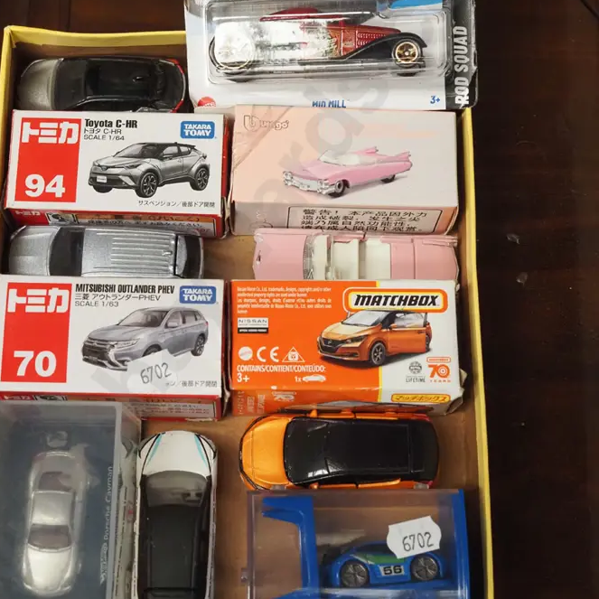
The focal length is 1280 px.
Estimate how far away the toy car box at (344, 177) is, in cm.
48.3
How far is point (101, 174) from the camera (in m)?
0.476
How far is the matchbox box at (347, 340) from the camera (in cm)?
46.1
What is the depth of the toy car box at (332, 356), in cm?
46.1
